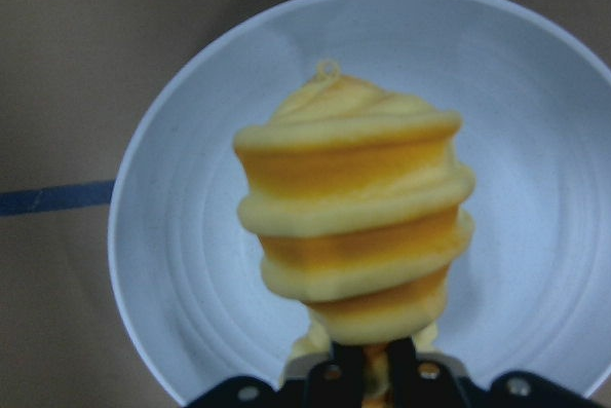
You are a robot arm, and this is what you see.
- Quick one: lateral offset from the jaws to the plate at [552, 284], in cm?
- right 8.1 cm
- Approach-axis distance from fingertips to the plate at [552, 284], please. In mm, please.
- 39 mm
